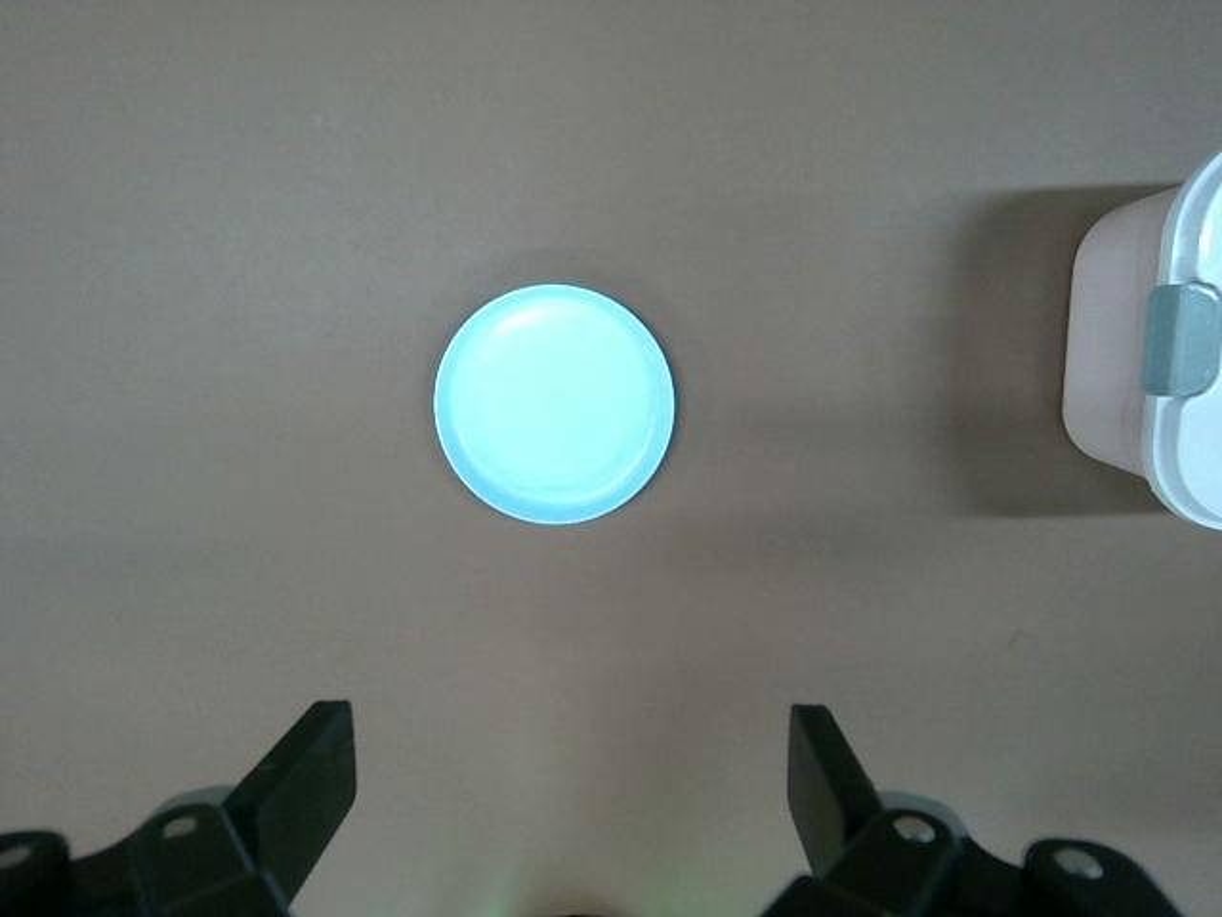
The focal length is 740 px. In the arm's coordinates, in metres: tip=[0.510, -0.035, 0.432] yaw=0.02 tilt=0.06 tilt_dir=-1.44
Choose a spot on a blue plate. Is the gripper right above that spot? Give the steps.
Blue plate: at (554, 400)
Spot straight below the gripper: (601, 463)
Offset right in the picture: about -0.036 m
Offset up in the picture: about 0.052 m
Picture right, in the arm's axes = (cos(yaw), sin(yaw)) = (cos(0.02), sin(0.02)) = (1.000, 0.020)
Picture up, in the arm's axes = (-sin(yaw), cos(yaw)) = (-0.020, 1.000)
Move = offset right * picture right + offset up * picture up = -0.036 * (1.000, 0.020) + 0.052 * (-0.020, 1.000) = (-0.037, 0.051) m
Goal = tip + move = (0.510, -0.035) + (-0.037, 0.051) = (0.473, 0.016) m
Length of the move = sqrt((-0.037)^2 + 0.051^2) = 0.063 m
Lined up (within 0.02 m)? 0.063 >= 0.02, so no
